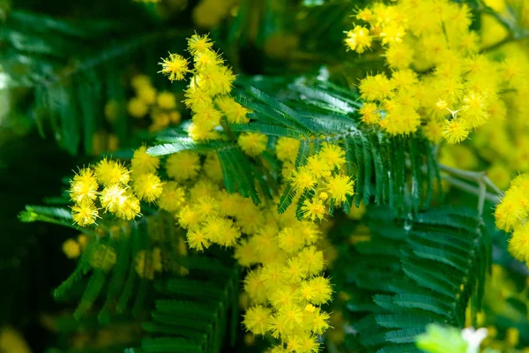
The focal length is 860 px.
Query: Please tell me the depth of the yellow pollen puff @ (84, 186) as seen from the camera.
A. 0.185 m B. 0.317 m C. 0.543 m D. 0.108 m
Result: A.
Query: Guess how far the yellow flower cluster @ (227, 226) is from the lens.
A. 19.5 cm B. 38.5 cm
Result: A.
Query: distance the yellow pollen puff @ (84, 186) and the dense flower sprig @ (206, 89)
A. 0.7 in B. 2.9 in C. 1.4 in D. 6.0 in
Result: C.
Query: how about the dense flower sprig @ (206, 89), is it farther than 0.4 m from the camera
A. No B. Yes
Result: A.
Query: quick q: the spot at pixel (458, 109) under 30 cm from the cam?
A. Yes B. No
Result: A.
